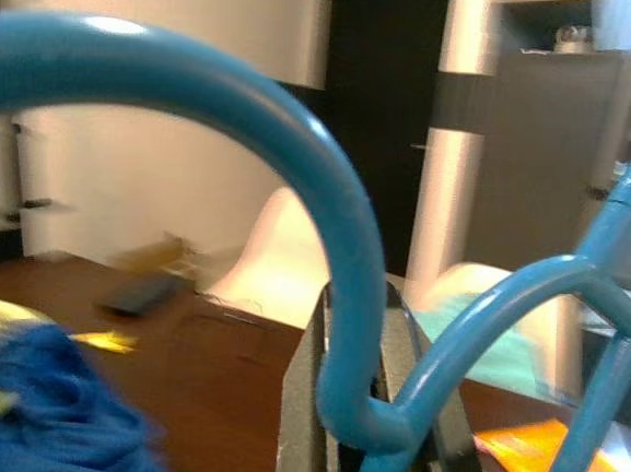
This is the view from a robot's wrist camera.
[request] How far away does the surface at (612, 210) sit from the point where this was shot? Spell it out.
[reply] four inches
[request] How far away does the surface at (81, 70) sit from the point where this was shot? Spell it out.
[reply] two inches
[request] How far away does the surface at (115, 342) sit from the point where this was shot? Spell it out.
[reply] twenty-three inches
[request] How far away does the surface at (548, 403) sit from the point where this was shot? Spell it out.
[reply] twenty-two inches
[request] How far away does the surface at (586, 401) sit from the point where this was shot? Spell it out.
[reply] five inches
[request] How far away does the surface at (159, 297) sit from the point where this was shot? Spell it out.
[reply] twenty-nine inches
